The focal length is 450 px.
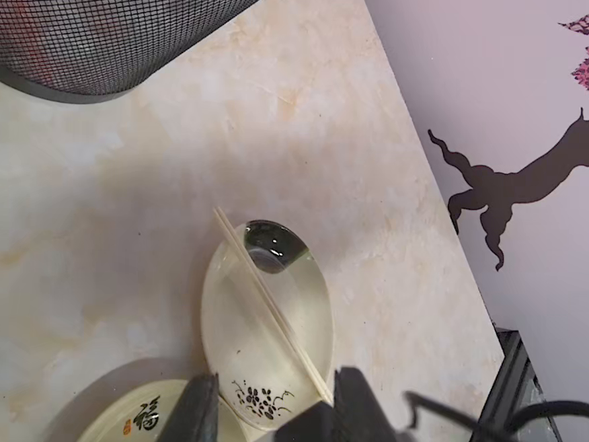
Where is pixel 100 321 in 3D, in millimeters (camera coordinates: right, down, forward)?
(-124, 58, 295)

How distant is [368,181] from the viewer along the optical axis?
1.973ft

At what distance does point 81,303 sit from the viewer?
11.34 inches

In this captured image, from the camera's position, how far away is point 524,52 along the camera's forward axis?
0.730 metres

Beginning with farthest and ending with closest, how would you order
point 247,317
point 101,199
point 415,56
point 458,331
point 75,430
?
point 415,56 → point 458,331 → point 247,317 → point 101,199 → point 75,430

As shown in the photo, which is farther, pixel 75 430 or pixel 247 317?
pixel 247 317

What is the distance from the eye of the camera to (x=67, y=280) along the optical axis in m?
0.284

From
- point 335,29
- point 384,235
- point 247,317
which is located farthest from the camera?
point 335,29

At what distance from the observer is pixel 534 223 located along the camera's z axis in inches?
31.55

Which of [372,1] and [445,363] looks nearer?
[445,363]

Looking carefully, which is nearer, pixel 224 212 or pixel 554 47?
pixel 224 212

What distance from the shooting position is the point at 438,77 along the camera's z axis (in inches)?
32.14

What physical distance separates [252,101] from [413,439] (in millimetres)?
374

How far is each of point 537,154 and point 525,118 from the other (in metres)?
0.060

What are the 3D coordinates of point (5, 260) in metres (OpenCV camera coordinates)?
(-0.167, 0.020, 0.259)

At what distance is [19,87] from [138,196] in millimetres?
106

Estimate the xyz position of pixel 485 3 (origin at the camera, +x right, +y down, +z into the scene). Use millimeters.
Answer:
(324, -348, 738)

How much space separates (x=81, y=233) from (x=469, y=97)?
0.707m

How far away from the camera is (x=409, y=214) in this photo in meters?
0.666

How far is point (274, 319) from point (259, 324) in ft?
0.058

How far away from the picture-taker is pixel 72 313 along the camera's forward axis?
283 millimetres

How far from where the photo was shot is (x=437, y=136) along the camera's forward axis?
849mm

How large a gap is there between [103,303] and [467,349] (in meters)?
0.555
